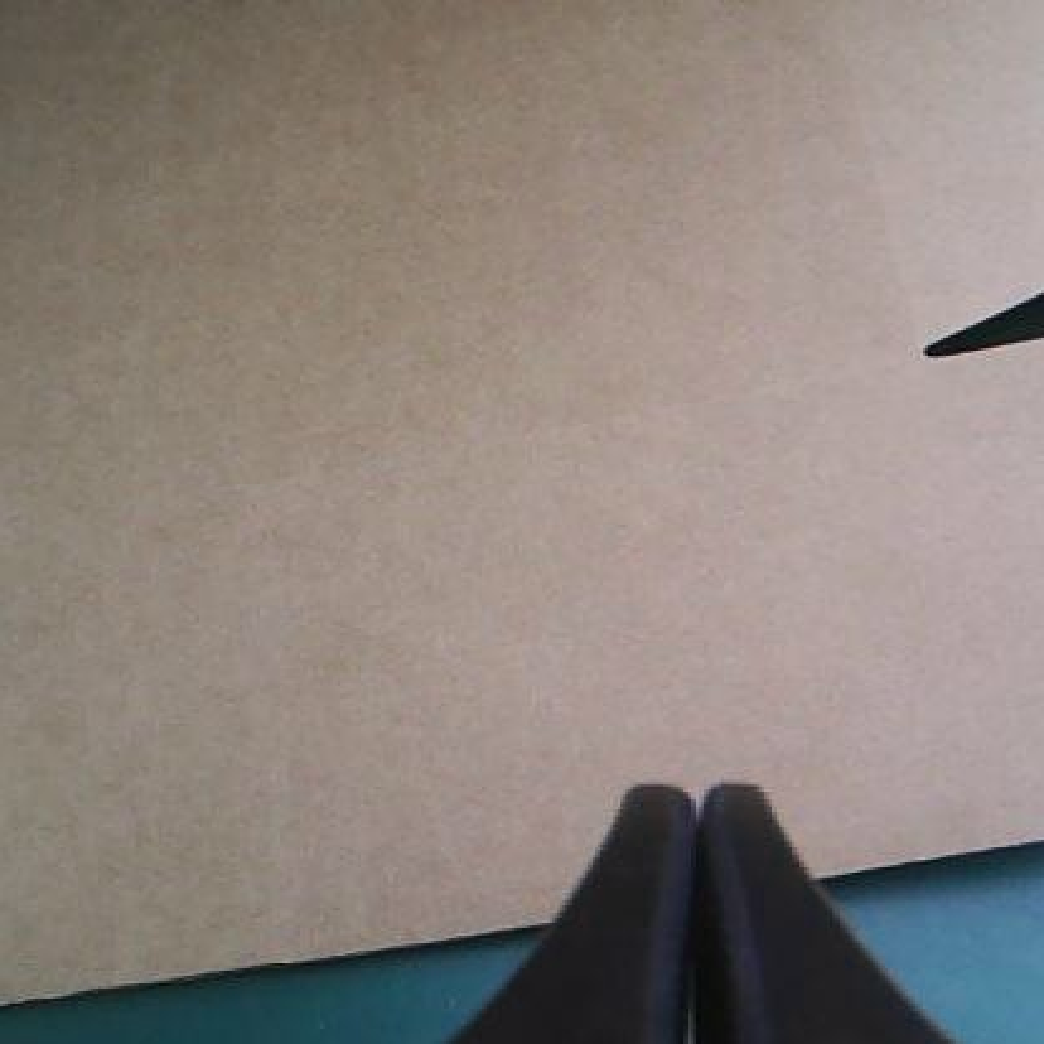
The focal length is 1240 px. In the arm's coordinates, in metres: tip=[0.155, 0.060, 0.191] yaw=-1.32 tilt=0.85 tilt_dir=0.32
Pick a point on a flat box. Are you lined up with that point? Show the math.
Flat box: pixel (510, 429)
Spot straight below the gripper: (732, 1022)
Offset right in the image ≈ -0.050 m
Offset up in the image ≈ 0.124 m
Image right, in the arm's axes = (cos(yaw), sin(yaw)) = (cos(-1.32), sin(-1.32)) = (0.248, -0.969)
Image up, in the arm's axes = (-sin(yaw), cos(yaw)) = (0.969, 0.248)
Move = offset right * image right + offset up * image up = -0.050 * (0.248, -0.969) + 0.124 * (0.969, 0.248) = (0.108, 0.079) m
New position = tip + move = (0.155, 0.060) + (0.108, 0.079) = (0.263, 0.139) m
Distance to move = sqrt(0.108^2 + 0.079^2) = 0.134 m
Lined up (within 0.02 m)? 0.134 >= 0.02, so no
